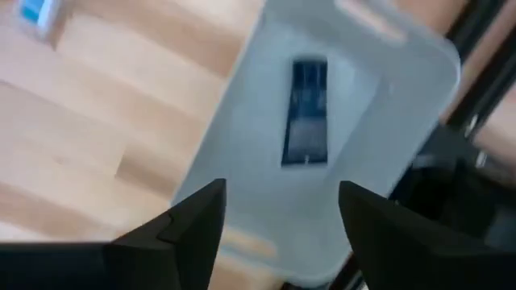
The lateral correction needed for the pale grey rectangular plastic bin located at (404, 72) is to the right.
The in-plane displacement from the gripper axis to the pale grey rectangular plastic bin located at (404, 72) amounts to 0.103 m to the right and 0.039 m up.
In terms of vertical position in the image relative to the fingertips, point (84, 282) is further down.
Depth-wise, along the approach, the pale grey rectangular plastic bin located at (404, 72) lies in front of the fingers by 0.113 m.
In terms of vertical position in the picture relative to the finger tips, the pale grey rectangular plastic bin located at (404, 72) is further up.
